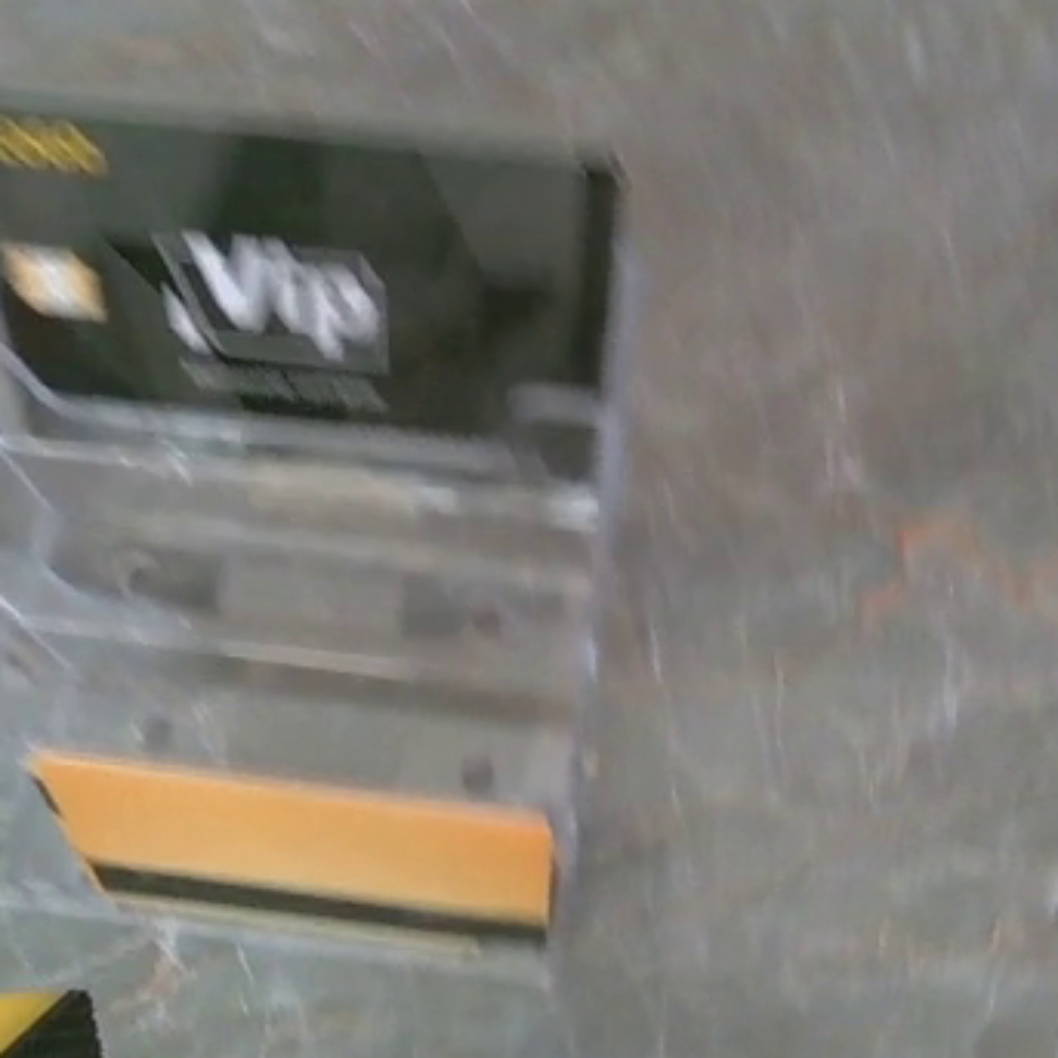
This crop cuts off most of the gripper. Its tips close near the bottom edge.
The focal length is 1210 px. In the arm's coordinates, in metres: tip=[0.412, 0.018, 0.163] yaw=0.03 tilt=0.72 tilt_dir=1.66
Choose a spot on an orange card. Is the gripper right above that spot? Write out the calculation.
Orange card: pixel (300, 859)
Where the gripper would land: (611, 970)
Gap right in the picture ≈ -0.054 m
Gap up in the picture ≈ 0.020 m
Picture right, in the arm's axes = (cos(yaw), sin(yaw)) = (cos(0.03), sin(0.03)) = (1.000, 0.030)
Picture up, in the arm's axes = (-sin(yaw), cos(yaw)) = (-0.030, 1.000)
Move = gap right × picture right + gap up × picture up = -0.054 × (1.000, 0.030) + 0.020 × (-0.030, 1.000) = (-0.055, 0.018) m
Target = tip + move = (0.412, 0.018) + (-0.055, 0.018) = (0.357, 0.036) m
Length of the move = √((-0.055)² + 0.018²) = 0.058 m
Lined up (within 0.02 m)? 0.058 ≥ 0.02, so no
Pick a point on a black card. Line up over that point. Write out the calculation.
Black card: pixel (300, 282)
Where the gripper would land: (611, 970)
Gap right in the picture ≈ -0.040 m
Gap up in the picture ≈ 0.093 m
Picture right, in the arm's axes = (cos(yaw), sin(yaw)) = (cos(0.03), sin(0.03)) = (1.000, 0.030)
Picture up, in the arm's axes = (-sin(yaw), cos(yaw)) = (-0.030, 1.000)
Move = gap right × picture right + gap up × picture up = -0.040 × (1.000, 0.030) + 0.093 × (-0.030, 1.000) = (-0.043, 0.092) m
Target = tip + move = (0.412, 0.018) + (-0.043, 0.092) = (0.369, 0.110) m
Length of the move = √((-0.043)² + 0.092²) = 0.102 m
Lined up before moving (within 0.02 m)? 0.102 ≥ 0.02, so no
